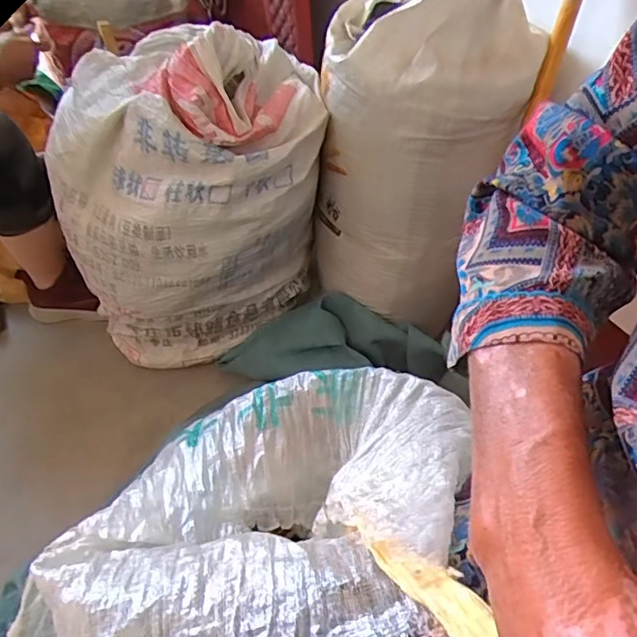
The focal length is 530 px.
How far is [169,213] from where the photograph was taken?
0.689 metres

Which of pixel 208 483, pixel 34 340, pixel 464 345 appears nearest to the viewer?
pixel 464 345

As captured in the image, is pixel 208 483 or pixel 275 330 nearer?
pixel 208 483

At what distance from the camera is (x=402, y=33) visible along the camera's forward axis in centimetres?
62.3

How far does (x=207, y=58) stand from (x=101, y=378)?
62.6cm

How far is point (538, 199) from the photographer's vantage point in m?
0.280

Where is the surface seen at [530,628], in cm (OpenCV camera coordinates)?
(7.5, 11.0, 18.8)

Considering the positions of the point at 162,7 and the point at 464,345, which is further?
the point at 162,7

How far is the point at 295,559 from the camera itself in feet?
1.048

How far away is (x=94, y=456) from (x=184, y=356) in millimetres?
236

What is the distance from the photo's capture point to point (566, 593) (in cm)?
18.5

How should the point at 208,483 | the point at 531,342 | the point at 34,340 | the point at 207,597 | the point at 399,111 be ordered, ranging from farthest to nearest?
the point at 34,340
the point at 399,111
the point at 208,483
the point at 207,597
the point at 531,342

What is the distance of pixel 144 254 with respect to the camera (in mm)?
730

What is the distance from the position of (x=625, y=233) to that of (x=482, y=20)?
433 mm

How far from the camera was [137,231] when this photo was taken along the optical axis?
27.90 inches

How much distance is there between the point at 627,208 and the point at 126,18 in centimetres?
126.8

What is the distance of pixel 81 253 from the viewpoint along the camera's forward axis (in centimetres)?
78.7

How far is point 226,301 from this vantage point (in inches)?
34.93

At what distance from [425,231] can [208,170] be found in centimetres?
32.2

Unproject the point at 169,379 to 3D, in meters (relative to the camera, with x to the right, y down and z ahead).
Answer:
(-0.286, 0.117, 1.023)

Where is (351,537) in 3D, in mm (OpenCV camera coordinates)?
(21, 142, 346)

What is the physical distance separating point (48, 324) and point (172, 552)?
3.172ft

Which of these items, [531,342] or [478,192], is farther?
[478,192]
